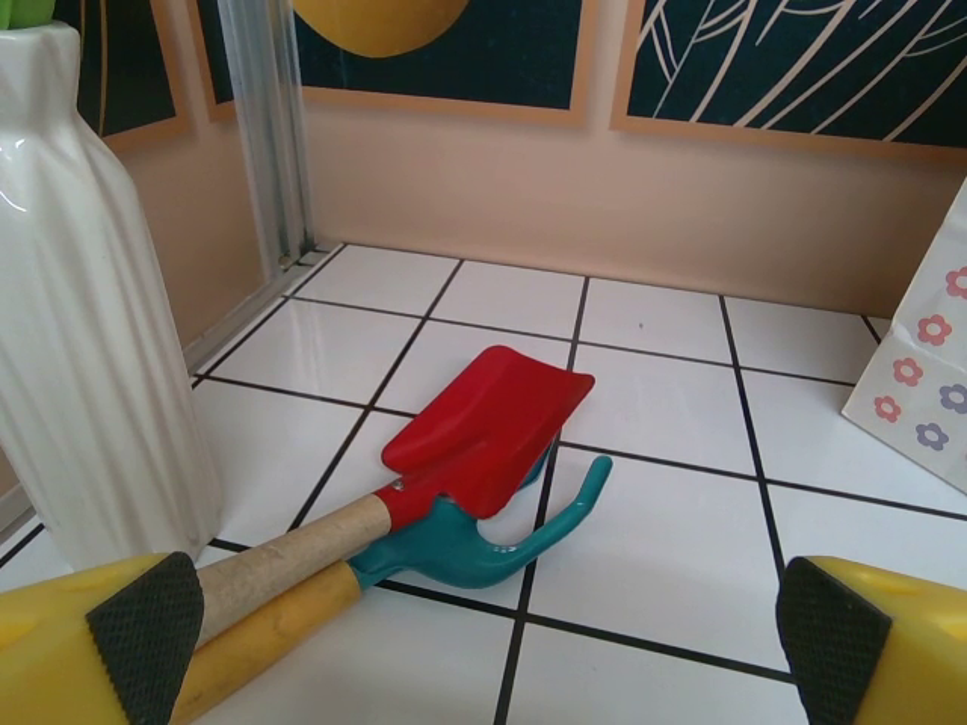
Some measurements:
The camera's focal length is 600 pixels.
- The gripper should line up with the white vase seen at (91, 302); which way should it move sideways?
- Left.
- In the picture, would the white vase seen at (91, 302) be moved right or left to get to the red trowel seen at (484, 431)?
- Right.
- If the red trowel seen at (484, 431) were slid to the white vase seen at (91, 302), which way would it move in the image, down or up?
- Up.
